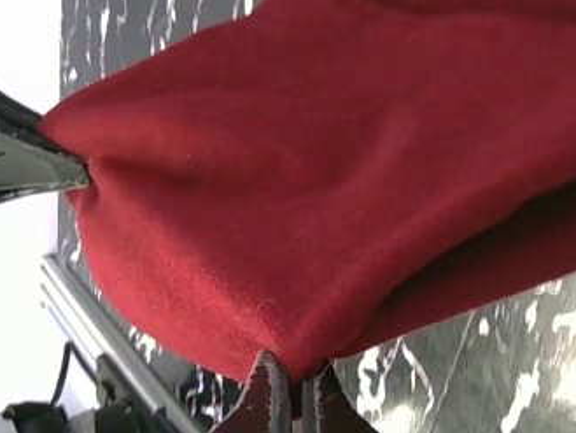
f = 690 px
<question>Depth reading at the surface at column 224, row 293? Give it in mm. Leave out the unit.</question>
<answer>172</answer>
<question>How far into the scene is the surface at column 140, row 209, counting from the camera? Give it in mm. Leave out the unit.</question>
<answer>227</answer>
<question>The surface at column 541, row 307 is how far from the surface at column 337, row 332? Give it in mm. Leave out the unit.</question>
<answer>205</answer>
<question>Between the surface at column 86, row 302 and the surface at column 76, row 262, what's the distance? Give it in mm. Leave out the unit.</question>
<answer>50</answer>
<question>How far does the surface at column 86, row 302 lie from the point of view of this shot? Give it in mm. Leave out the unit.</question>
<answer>816</answer>
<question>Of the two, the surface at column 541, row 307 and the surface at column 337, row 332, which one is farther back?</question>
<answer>surface at column 541, row 307</answer>
